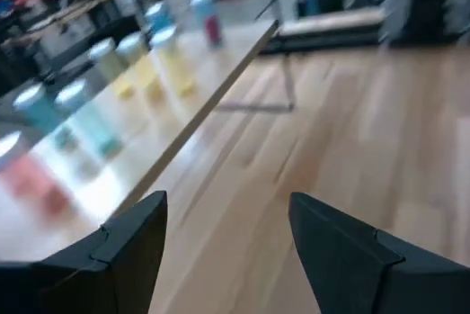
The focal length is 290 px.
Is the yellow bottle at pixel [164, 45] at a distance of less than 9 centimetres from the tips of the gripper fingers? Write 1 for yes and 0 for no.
0
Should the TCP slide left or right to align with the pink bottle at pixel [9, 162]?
Left.
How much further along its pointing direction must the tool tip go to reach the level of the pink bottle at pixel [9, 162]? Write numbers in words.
Nine centimetres.
